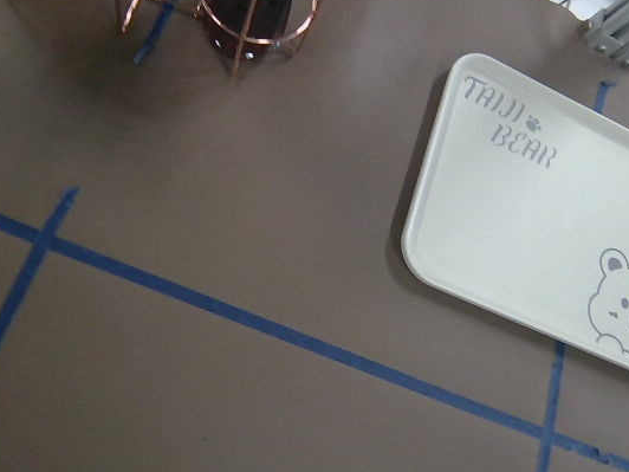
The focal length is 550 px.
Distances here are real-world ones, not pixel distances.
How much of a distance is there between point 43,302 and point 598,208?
18.32 inches

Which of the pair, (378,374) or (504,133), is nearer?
(378,374)

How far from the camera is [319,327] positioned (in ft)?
1.341

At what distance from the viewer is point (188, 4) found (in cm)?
44.0

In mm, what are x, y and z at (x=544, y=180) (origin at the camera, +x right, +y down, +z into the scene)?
(206, -50, 493)

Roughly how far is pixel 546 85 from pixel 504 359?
0.864 ft

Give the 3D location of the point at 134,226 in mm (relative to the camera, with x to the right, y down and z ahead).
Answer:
(-127, -7, 388)

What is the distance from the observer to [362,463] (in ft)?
1.297

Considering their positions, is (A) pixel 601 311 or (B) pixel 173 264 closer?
(B) pixel 173 264

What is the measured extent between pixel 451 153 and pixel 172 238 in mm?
244

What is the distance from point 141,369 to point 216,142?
0.173 metres

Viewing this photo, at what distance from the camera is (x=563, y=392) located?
45.2 centimetres

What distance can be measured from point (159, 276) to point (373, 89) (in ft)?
0.774

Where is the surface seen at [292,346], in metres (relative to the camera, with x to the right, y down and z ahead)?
(-0.016, 0.079, 0.400)

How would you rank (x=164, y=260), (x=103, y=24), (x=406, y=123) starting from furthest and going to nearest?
(x=406, y=123)
(x=103, y=24)
(x=164, y=260)

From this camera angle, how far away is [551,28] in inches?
21.28

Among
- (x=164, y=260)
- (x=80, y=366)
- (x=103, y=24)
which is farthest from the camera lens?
(x=103, y=24)

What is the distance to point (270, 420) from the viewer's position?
0.384m

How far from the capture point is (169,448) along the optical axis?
36.3 cm

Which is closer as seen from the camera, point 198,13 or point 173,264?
point 173,264

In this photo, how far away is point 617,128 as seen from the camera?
1.724 feet

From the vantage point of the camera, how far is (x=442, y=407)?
1.382 ft

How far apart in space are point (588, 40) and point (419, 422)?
41.1 centimetres
